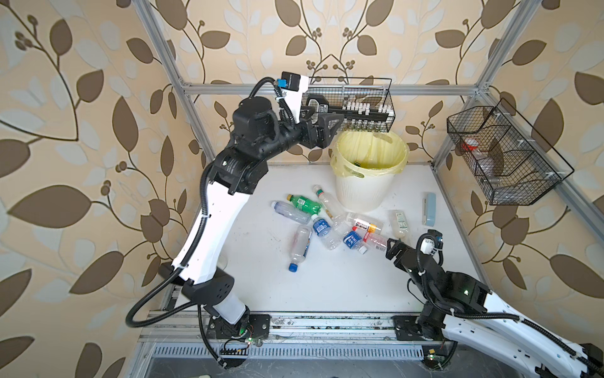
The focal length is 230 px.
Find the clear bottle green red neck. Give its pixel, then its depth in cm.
(329, 204), 102.6 cm
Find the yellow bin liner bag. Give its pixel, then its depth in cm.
(360, 154), 106.0 cm
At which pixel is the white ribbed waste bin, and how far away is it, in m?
(363, 194), 0.929 m
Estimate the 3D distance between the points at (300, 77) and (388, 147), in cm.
63.3
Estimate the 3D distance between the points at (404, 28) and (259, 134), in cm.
70.6
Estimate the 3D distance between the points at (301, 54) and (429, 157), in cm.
83.6
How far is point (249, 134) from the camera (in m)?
0.39
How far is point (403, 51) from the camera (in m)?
0.83
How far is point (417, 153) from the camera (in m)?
1.19
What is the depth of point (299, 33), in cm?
79.5
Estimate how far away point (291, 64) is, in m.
0.87
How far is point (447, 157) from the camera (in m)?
1.19
